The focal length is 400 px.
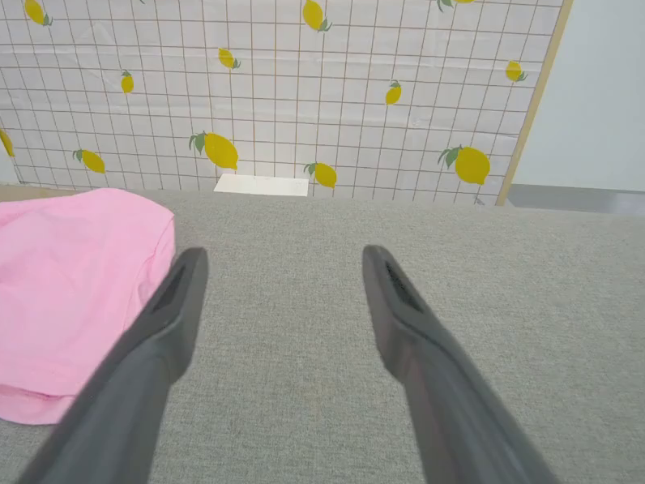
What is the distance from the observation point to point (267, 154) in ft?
3.171

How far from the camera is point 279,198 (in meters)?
0.461

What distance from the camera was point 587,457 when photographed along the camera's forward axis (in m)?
0.233

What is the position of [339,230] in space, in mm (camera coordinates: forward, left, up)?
(407, -15, 12)

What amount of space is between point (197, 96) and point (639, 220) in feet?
2.669

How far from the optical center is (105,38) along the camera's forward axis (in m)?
0.803

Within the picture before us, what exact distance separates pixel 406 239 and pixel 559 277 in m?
0.129

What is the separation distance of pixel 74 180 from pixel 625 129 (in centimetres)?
146.3

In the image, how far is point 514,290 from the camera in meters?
0.345

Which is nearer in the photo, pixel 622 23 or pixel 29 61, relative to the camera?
pixel 29 61

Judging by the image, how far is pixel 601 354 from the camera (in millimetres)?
294

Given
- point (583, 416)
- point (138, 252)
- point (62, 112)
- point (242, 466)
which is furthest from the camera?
point (62, 112)

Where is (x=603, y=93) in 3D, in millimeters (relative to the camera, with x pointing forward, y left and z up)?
(1058, -692, 369)

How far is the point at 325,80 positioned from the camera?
86.8cm

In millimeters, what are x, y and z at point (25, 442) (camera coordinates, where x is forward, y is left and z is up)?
(205, 168, -114)

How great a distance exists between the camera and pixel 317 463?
0.215 m

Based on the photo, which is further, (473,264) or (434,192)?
(434,192)

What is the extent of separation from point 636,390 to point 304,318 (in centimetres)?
21.5

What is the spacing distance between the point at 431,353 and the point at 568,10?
959 mm

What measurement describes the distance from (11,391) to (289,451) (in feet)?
0.586

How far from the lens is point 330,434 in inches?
8.97

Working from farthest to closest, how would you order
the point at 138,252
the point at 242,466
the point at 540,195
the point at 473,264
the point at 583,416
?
the point at 540,195 > the point at 473,264 > the point at 138,252 > the point at 583,416 > the point at 242,466

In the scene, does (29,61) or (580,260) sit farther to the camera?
(29,61)
